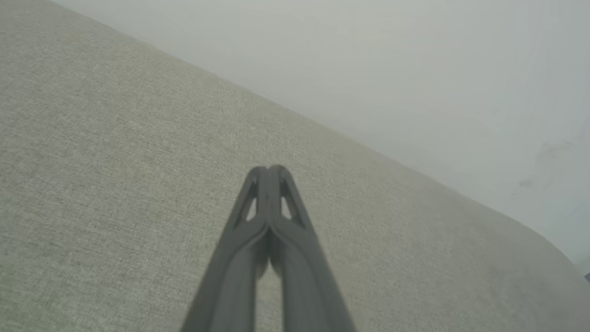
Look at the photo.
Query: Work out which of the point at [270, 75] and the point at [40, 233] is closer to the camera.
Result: the point at [40, 233]
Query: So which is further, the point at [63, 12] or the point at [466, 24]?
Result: the point at [466, 24]
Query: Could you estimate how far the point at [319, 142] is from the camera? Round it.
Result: 42 centimetres
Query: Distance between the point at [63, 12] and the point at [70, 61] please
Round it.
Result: 12 centimetres
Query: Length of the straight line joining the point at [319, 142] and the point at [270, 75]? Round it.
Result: 28 centimetres
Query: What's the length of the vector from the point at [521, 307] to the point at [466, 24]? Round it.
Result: 48 centimetres
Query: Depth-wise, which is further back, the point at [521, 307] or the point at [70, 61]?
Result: the point at [521, 307]
